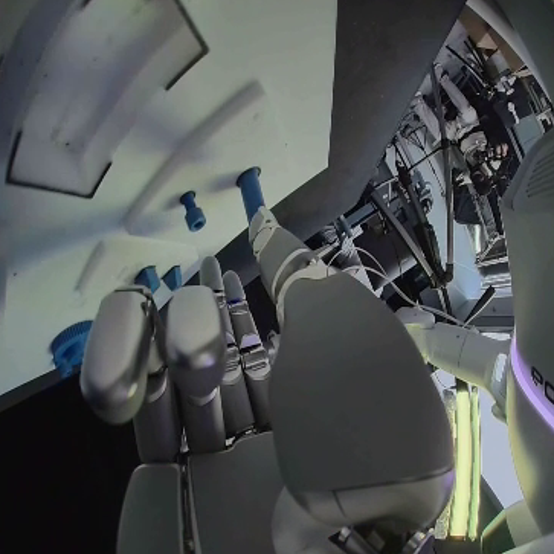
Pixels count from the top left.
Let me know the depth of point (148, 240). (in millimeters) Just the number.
146
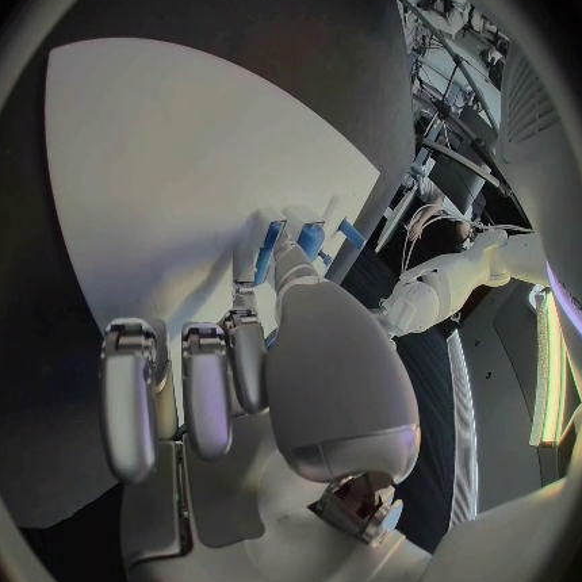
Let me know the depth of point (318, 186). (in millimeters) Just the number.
158
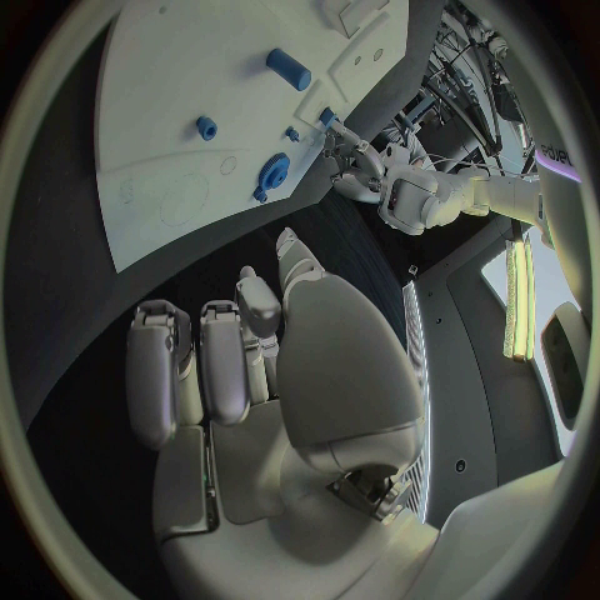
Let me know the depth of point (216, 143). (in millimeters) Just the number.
127
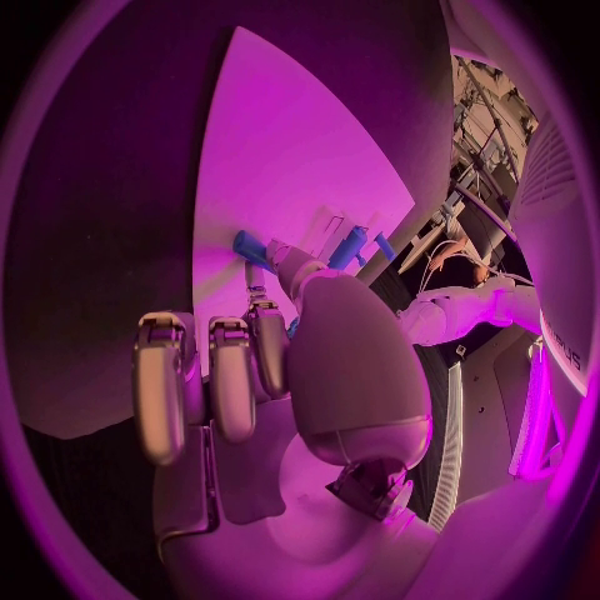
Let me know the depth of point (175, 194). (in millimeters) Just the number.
69
